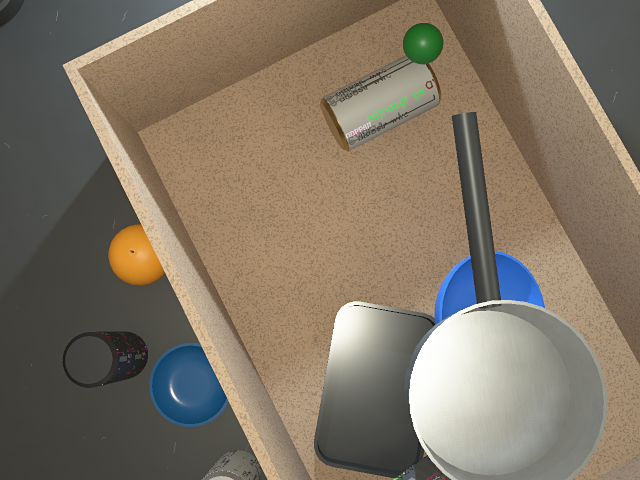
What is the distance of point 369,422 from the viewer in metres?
0.850

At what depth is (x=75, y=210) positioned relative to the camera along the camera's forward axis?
2.909ft

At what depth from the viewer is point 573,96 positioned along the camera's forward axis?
688 millimetres

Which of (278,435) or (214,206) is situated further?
(214,206)

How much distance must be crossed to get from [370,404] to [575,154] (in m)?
0.343

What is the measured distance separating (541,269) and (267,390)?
33.6cm

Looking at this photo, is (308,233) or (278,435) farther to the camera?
(308,233)

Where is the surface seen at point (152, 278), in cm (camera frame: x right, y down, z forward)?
(-18.1, 4.2, 83.4)

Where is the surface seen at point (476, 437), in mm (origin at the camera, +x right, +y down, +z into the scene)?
(152, 192, 752)

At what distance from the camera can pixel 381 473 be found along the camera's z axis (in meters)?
0.818

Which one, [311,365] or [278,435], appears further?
[311,365]

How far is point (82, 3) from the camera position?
3.003ft

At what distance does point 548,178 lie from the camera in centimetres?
84.3

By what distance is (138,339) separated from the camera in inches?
33.33

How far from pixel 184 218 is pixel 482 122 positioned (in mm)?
360

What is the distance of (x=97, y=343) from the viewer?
0.736 meters

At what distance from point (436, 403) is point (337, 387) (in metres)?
0.136

